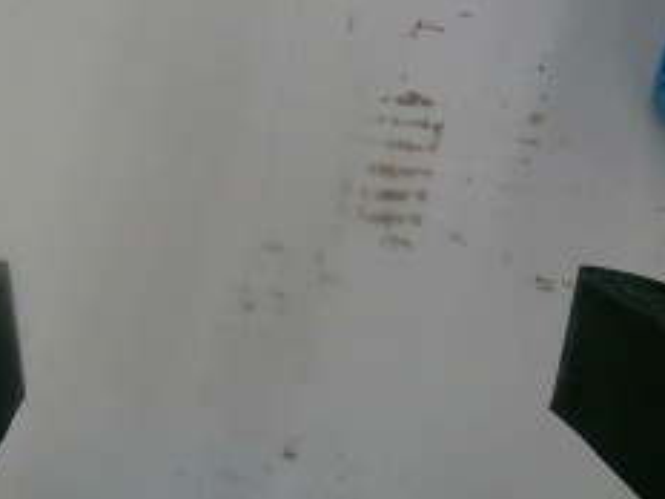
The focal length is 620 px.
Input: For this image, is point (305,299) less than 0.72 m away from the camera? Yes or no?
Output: yes
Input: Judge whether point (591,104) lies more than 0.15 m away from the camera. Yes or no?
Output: yes
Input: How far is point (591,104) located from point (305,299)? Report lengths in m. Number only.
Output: 0.155
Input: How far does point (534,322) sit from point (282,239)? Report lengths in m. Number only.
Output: 0.122
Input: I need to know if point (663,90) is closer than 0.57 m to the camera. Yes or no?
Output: yes
